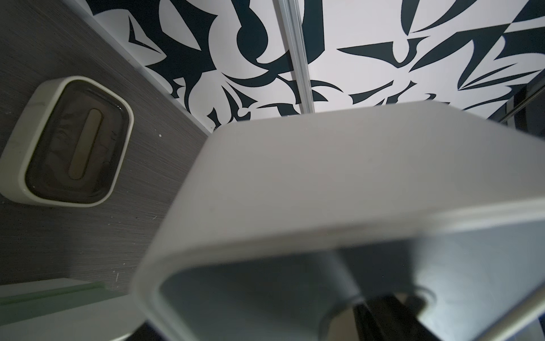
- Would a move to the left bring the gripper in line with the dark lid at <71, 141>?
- Yes.
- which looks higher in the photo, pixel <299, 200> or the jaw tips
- Pixel <299, 200>.
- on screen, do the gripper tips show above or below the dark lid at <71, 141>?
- Below.
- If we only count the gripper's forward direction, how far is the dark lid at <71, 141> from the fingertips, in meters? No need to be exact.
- 0.22 meters.
